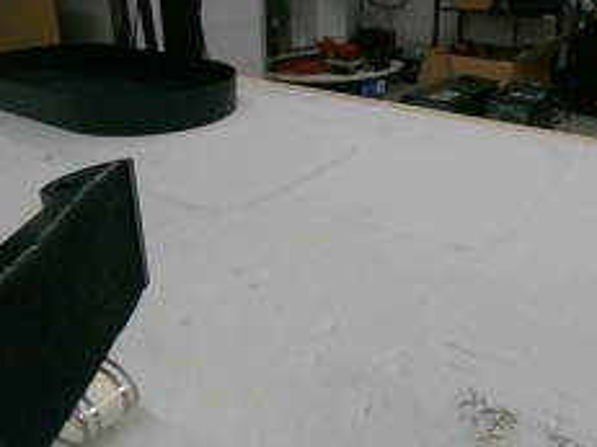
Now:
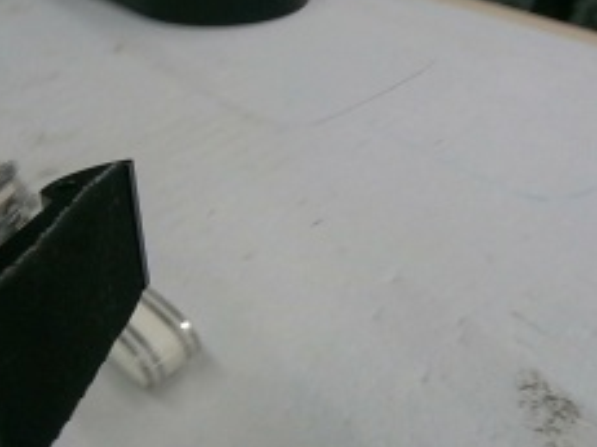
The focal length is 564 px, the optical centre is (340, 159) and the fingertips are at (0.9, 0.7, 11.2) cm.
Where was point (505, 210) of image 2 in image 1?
[431, 260]
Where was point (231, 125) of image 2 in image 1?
[164, 212]
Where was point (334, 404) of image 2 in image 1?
[279, 441]
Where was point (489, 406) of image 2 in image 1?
[432, 425]
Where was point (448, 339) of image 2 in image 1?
[387, 372]
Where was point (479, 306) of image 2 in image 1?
[414, 341]
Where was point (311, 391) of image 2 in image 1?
[255, 432]
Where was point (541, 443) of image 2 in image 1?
out of view
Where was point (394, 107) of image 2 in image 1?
[322, 186]
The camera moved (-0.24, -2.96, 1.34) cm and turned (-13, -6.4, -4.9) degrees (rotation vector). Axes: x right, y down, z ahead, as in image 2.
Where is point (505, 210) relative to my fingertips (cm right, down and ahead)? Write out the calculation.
Match in image 1: (431, 260)
Lens distortion: small
Without the rotation = (431, 260) rotated by (13, 6.4, 4.9) degrees = (492, 142)
Disparity in y = 142 − 210 = -68 px
Pixels from centre = 142 − 159 = -17 px
Depth = (focal length × move down − pixels from centre × move ahead) / disparity = (564 × (-2.96) − (-17) × 1.34) / (-68) = (-1669.44 − (-22.78)) / (-68) = -1646.66 / (-68) = 24.2 cm
Right of the camera = (x − centre x) × depth / focal length = (505 − 340) × 24.2 / 564 = 7.1 cm
Down from the camera = (y − centre y) × depth / focal length = (210 − 159) × 24.2 / 564 = 2.2 cm
From the fingertips = (right, down, depth) − fingertips = (7.1, 2.2, 24.2) − (0.9, 0.7, 11.2) = (6.2, 1.5, 13.0) cm
Would closing now pinch that exact spot? no
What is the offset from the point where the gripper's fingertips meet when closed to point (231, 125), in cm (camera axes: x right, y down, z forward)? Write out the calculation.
Match in image 1: (164, 212)
Lens distortion: small
Without the rotation = (164, 212) rotated by (13, 6.4, 4.9) degrees = (232, 71)
Disparity in y = 71 − 125 = -54 px
Pixels from centre = 71 − 159 = -88 px
Depth = (focal length × move down − pixels from centre × move ahead) / disparity = (564 × (-2.96) − (-88) × 1.34) / (-54) = (-1669.44 − (-117.92)) / (-54) = -1551.52 / (-54) = 28.7 cm
Right of the camera = (x − centre x) × depth / focal length = (231 − 340) × 28.7 / 564 = -5.5 cm
Down from the camera = (y − centre y) × depth / focal length = (125 − 159) × 28.7 / 564 = -1.7 cm
From the fingertips = (right, down, depth) − fingertips = (-5.5, -1.7, 28.7) − (0.9, 0.7, 11.2) = (-6.4, -2.4, 17.5) cm
Would closing now pinch that exact spot? no
